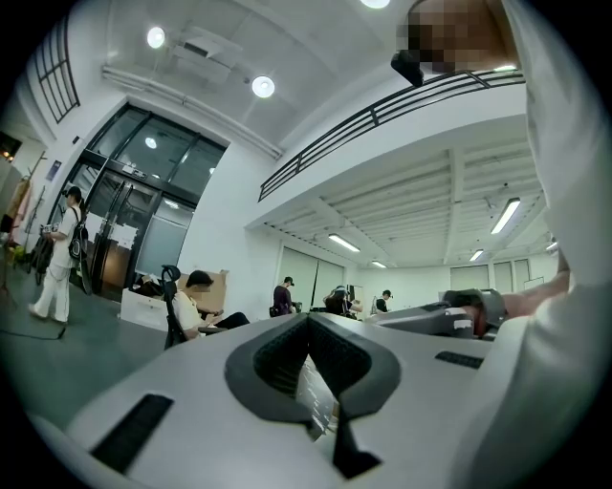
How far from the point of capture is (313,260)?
202.26 inches

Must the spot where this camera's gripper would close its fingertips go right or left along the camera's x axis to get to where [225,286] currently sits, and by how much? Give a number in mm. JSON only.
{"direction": "left", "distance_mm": 1822}

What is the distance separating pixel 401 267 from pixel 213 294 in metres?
6.569

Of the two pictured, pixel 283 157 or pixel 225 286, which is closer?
pixel 225 286

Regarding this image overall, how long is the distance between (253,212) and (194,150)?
2623mm

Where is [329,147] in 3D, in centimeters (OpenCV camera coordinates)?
(37.0, -156.0, 205.9)

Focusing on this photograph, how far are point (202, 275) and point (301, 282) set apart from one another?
3665 millimetres

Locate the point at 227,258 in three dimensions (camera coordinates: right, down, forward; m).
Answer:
(-1.823, 0.334, 3.059)

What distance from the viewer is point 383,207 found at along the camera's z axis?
7.563 ft

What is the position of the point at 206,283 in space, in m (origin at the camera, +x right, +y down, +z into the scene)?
(-0.987, 0.388, 1.225)

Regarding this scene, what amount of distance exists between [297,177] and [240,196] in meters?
2.068

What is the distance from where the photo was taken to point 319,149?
2295mm

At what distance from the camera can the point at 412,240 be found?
10.513ft

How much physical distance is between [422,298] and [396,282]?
1.230 m

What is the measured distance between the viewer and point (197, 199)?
291.9 centimetres

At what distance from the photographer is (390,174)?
5.302 ft

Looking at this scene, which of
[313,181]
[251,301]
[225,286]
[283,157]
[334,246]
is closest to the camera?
[313,181]

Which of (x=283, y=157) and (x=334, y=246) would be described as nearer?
(x=283, y=157)

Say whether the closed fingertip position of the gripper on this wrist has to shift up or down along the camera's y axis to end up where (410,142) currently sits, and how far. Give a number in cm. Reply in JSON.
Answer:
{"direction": "up", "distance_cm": 93.9}

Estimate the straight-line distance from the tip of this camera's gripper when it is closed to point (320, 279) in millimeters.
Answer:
5402

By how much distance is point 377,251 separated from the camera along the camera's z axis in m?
4.170

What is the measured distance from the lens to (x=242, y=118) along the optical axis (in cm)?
308.1

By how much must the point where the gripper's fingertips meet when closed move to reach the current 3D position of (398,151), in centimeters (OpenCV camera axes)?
(83.2, -90.4, 94.5)

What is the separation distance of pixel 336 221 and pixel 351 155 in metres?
1.320

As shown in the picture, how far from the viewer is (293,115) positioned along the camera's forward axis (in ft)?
10.314

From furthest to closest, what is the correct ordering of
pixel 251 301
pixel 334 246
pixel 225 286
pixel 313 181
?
pixel 334 246
pixel 251 301
pixel 225 286
pixel 313 181

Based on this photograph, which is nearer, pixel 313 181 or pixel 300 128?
pixel 313 181
